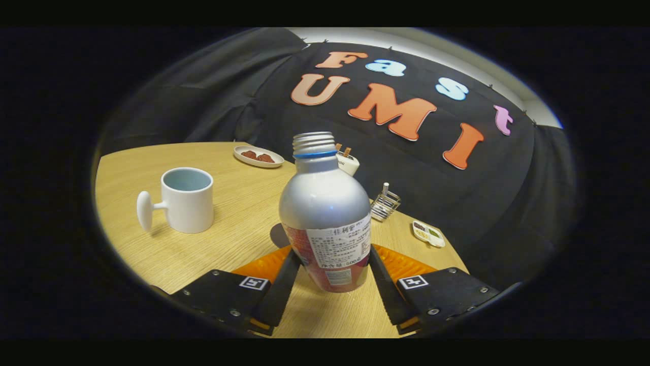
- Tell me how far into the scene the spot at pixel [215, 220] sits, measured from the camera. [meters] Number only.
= 0.25
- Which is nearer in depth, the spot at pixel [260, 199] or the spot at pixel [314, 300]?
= spot at pixel [314, 300]
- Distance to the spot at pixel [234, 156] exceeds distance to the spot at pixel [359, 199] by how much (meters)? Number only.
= 0.44
